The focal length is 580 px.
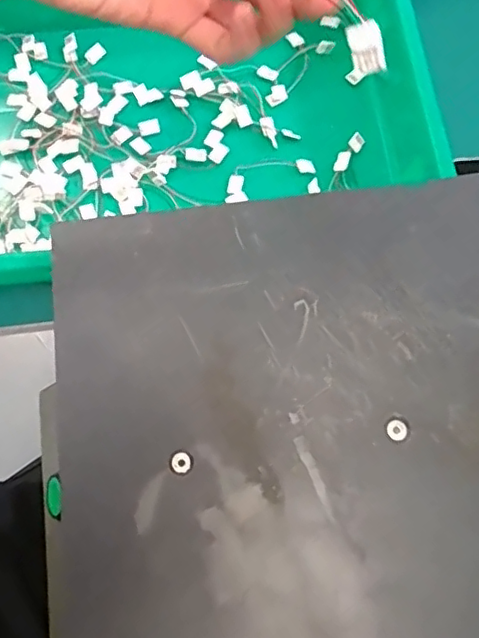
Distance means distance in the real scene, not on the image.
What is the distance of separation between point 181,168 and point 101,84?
120mm

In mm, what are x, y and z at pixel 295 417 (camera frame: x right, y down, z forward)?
(33, 59, 357)

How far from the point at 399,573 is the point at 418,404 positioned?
0.312 feet

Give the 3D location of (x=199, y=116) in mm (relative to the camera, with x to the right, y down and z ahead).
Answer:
(-37, -186, 517)

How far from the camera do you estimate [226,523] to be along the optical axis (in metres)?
0.34

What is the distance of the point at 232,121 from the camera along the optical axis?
51.6 cm

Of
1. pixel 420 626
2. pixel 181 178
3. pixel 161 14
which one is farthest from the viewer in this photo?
pixel 181 178

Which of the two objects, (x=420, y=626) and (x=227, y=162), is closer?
(x=420, y=626)

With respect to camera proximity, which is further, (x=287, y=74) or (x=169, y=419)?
(x=287, y=74)

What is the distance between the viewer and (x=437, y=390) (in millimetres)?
363

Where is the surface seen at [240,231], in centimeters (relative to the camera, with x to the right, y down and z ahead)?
(0.0, -5.9, 38.5)

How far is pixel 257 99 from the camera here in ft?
1.71

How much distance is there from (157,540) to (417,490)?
0.15 metres

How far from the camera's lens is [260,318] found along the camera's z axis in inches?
14.54

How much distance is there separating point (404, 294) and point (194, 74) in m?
0.29

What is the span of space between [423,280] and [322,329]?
0.242 ft

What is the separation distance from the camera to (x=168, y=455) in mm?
350

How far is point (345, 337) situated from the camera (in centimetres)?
37.1

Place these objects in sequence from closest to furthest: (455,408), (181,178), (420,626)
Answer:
1. (420,626)
2. (455,408)
3. (181,178)

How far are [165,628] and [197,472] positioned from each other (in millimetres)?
82

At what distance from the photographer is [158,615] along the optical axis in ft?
1.05

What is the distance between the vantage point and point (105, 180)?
489mm

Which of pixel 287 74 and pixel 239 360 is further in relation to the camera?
pixel 287 74
